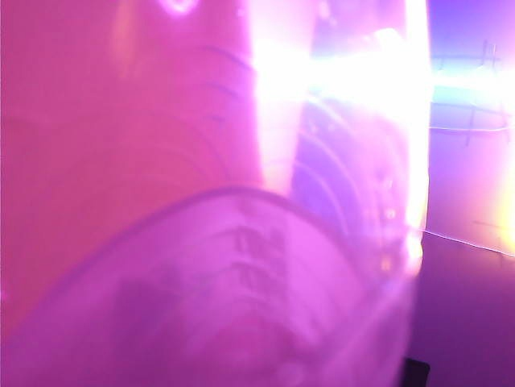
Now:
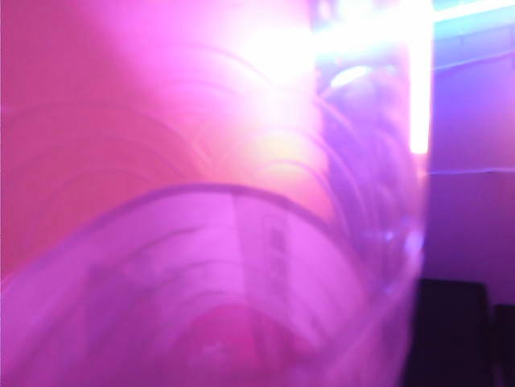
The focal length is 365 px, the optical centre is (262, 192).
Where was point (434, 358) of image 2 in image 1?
out of view
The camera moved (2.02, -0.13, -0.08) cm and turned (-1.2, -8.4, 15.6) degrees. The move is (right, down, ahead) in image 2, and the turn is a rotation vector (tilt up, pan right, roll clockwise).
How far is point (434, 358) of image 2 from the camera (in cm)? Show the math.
Same point in image 1: out of view, so can't triangulate
Depth by eye ≈ 135.8 cm
